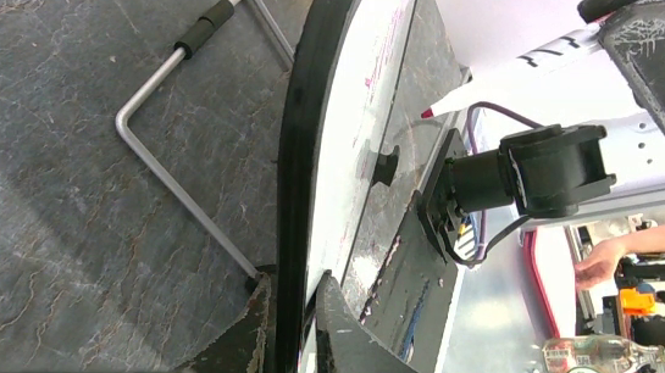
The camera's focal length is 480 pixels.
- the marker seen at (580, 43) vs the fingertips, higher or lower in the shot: higher
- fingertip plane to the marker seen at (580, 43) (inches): 3
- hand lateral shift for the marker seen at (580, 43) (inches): right by 4
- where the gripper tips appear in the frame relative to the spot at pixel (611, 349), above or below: above
